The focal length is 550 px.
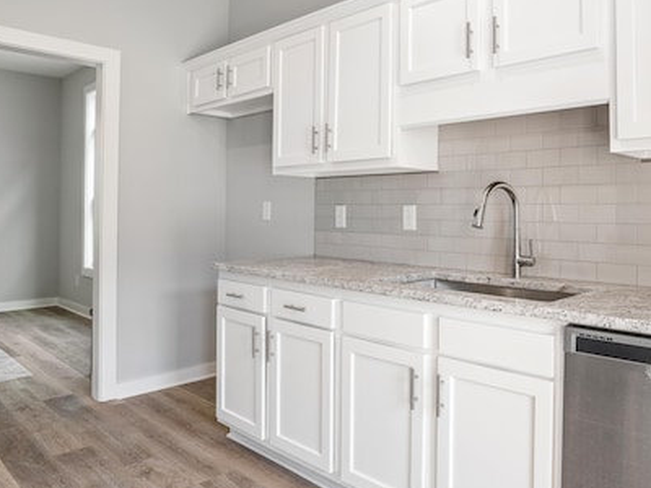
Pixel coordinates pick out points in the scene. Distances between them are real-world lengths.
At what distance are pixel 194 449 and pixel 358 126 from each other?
1791mm

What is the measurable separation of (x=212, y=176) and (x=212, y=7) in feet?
4.00

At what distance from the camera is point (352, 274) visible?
2406 millimetres

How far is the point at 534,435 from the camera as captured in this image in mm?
1616

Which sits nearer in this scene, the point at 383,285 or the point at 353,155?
the point at 383,285

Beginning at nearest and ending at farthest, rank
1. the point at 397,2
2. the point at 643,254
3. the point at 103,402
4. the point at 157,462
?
the point at 643,254 < the point at 397,2 < the point at 157,462 < the point at 103,402

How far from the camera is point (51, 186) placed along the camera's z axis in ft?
23.7

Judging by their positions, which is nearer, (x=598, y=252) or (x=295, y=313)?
(x=598, y=252)

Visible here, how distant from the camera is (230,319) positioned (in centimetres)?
288

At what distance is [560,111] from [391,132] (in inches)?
28.4

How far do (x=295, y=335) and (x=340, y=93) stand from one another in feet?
3.75

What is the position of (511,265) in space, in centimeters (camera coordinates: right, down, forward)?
(80, 9, 231)

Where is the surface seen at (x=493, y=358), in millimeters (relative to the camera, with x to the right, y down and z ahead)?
(531, 359, 1711)

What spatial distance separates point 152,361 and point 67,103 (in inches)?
175

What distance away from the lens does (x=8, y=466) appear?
2.85 meters

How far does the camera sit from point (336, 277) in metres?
2.30

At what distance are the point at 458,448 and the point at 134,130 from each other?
287cm

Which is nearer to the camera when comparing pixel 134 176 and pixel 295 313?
pixel 295 313

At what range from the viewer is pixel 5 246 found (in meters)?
6.96

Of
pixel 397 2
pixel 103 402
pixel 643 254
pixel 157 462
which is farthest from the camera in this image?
pixel 103 402

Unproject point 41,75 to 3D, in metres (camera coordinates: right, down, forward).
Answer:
(-3.36, -2.03, 6.99)

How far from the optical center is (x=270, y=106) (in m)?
3.54

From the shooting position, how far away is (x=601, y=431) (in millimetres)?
1455
